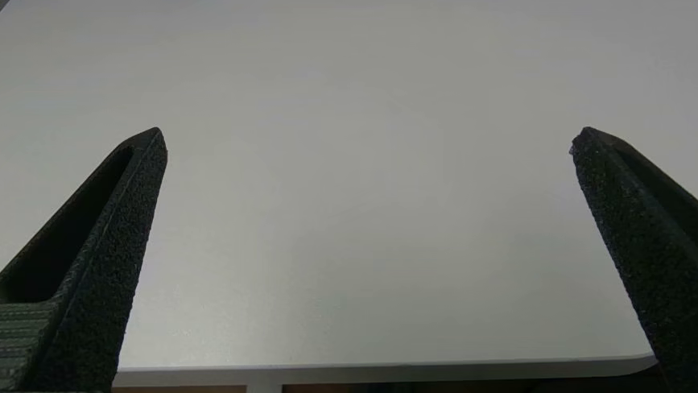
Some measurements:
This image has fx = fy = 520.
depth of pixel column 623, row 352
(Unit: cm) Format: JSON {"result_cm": 20.8}
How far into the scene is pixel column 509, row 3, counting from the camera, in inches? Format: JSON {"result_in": 14.8}
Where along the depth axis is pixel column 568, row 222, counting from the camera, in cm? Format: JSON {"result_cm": 25.0}
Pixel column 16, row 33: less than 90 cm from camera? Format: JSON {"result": true}
